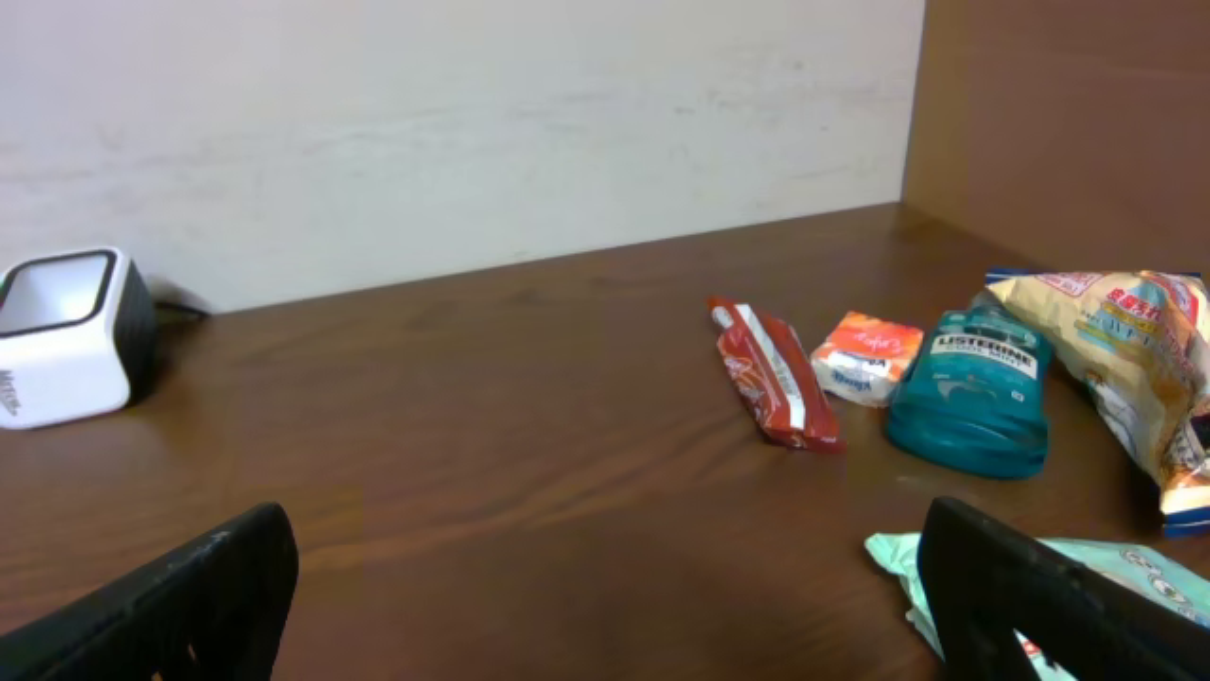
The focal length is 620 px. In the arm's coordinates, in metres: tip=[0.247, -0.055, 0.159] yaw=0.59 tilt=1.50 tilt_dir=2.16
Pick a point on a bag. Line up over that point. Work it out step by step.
Bag: at (1116, 369)
Where the gripper would land: below the image
Offset right in the image ~ 0.289 m
Offset up in the image ~ 0.238 m
Image right, in the arm's axes = (cos(yaw), sin(yaw)) = (cos(0.59), sin(0.59)) = (0.831, 0.556)
Image up, in the arm's axes = (-sin(yaw), cos(yaw)) = (-0.556, 0.831)
Move = offset right * image right + offset up * image up = 0.289 * (0.831, 0.556) + 0.238 * (-0.556, 0.831) = (0.108, 0.358) m
Goal = tip + move = (0.247, -0.055) + (0.108, 0.358) = (0.355, 0.303) m
Distance to move = sqrt(0.108**2 + 0.358**2) = 0.374 m
Lined up before moving (within 0.02 m)? 0.374 >= 0.02, so no
